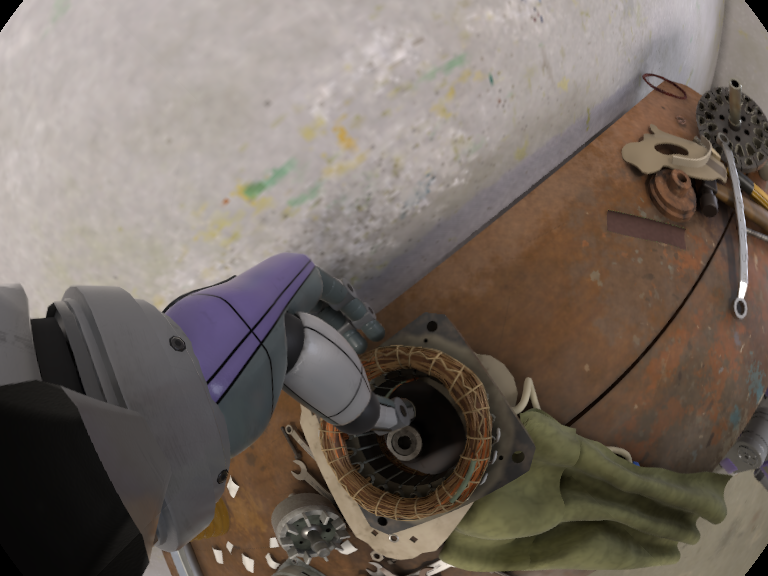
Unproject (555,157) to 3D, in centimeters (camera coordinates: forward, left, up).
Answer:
(28.9, -22.5, 17.1)

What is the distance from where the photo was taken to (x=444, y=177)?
0.24 metres

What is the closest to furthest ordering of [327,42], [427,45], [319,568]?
[327,42], [427,45], [319,568]

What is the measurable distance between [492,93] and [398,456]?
0.32 m

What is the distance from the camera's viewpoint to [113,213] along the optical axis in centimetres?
11.5

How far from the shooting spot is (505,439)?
122 millimetres

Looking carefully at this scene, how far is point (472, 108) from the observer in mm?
190

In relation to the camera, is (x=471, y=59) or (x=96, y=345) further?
(x=471, y=59)

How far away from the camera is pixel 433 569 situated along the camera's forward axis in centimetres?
15.5

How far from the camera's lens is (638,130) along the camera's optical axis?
8.02 inches

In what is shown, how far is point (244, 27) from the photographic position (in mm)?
86

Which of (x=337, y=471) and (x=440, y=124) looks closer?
(x=337, y=471)

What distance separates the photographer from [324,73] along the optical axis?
0.421 feet

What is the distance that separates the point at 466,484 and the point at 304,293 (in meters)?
0.12

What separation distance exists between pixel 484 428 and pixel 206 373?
116 mm

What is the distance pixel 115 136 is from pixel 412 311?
27.6 centimetres

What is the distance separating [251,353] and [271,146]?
142 millimetres

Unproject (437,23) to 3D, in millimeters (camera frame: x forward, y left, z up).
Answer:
(123, -36, 176)

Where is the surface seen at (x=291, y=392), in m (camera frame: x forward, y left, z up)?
(0.088, 0.032, -0.036)

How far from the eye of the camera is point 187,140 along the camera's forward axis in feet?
0.39

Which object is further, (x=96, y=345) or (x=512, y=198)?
(x=512, y=198)

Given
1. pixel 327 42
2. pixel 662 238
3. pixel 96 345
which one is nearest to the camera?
pixel 96 345

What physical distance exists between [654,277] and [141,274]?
430 mm
